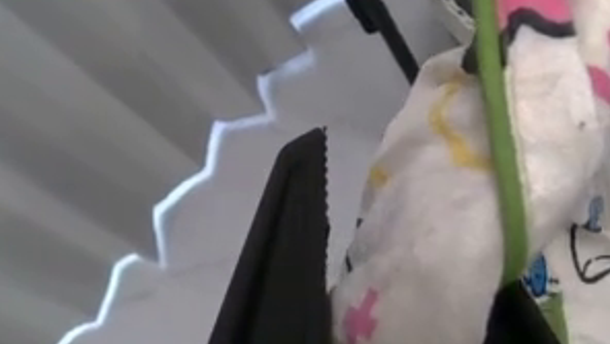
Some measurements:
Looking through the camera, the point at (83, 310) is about 1.472 meters away.
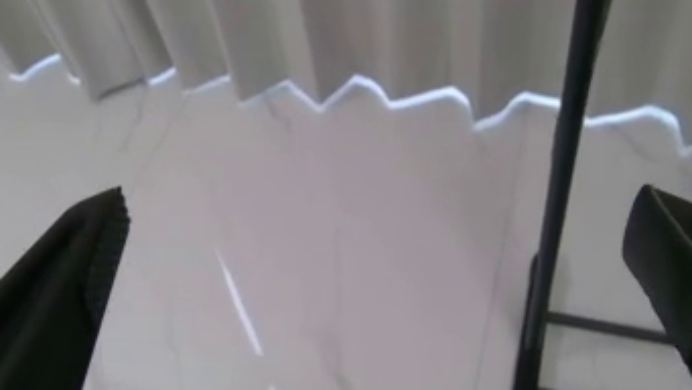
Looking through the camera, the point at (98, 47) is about 1.560 meters away.
